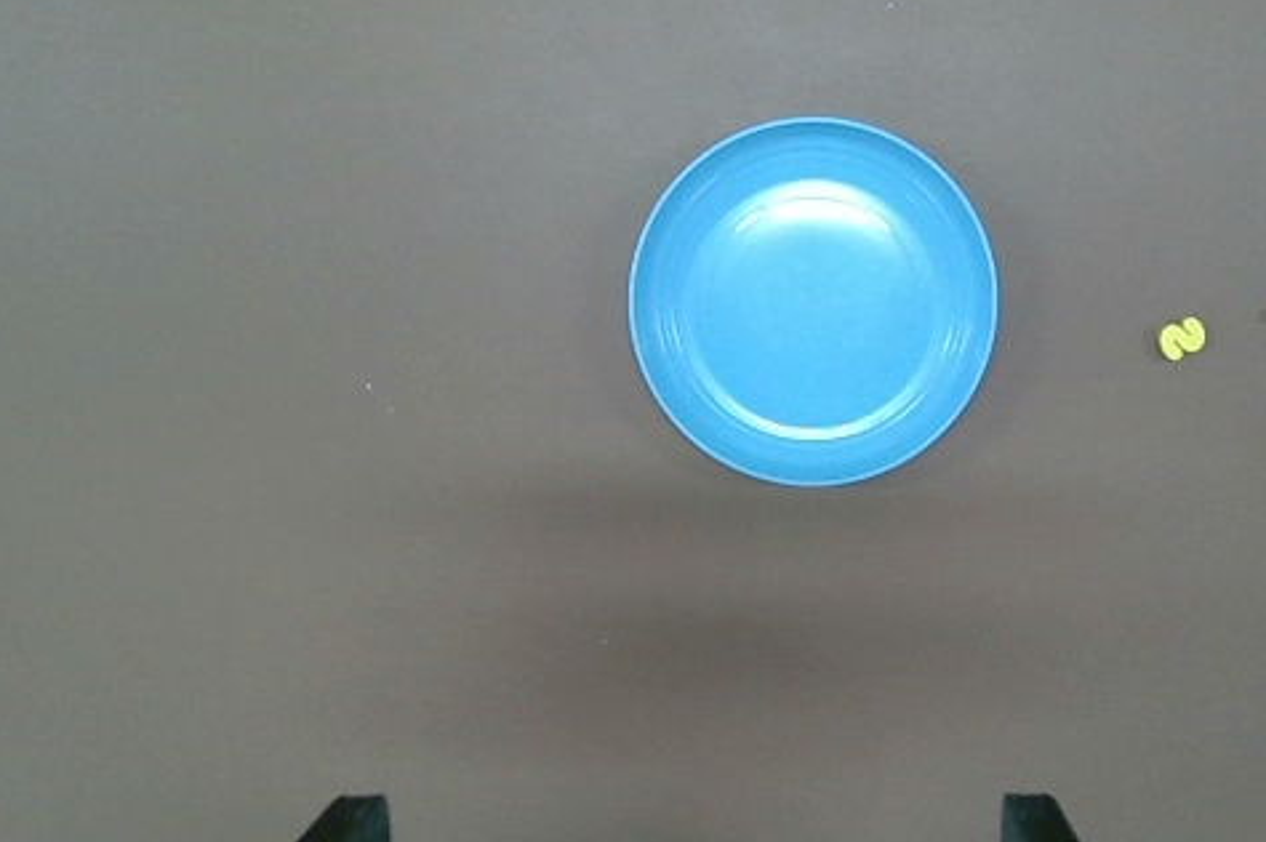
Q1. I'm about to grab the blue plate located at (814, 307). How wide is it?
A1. Probably around 0.196 metres.

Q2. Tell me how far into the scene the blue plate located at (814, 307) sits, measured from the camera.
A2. Close to 0.570 metres.

